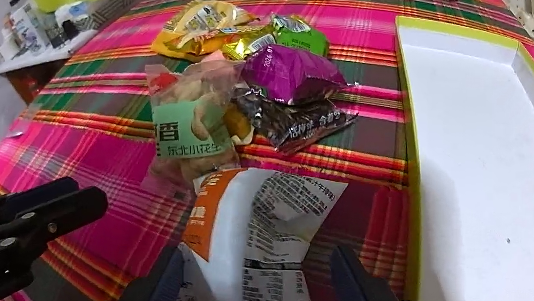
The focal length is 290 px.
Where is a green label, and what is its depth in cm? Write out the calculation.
Pixel: (189, 129)
Endpoints: (154, 134), (224, 125)
Apparent span = √((224 - 154)² + (134 - 125)²) = 71 px
Actual span ≈ 4.3 cm
Distance = focal length × actual span / apparent span = 290 × 4.3 / 71 = 17.6 cm
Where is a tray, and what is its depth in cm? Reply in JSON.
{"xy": [462, 84], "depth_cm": 21.1}
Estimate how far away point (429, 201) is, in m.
0.159
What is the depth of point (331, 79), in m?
0.177
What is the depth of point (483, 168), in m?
0.161
